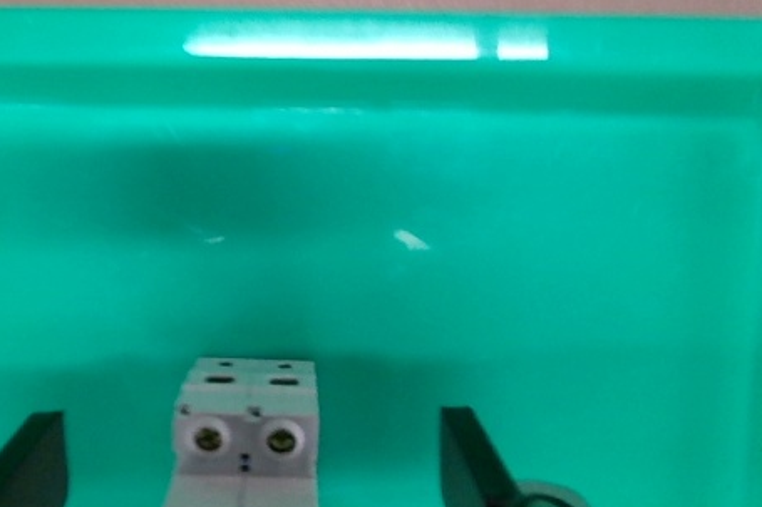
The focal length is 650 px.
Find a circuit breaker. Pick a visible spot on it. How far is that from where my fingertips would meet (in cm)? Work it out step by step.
Where the fingertips would meet: pixel (252, 422), depth ≈ 16.4 cm
Circuit breaker: pixel (243, 487), depth ≈ 15.4 cm
Ahead = object depth - fingertip depth = 15.4 - 16.4 = -1.0 cm
Right of the fingertips ≈ -0.2 cm
Down from the fingertips ≈ 1.2 cm
Straight-line distance = sqrt(ahead^2 + right^2 + down^2) = sqrt((-1.0)^2 + (-0.2)^2 + 1.2^2) = 1.6 cm
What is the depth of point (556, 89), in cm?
18.2
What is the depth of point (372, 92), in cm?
18.9
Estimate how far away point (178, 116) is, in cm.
19.6
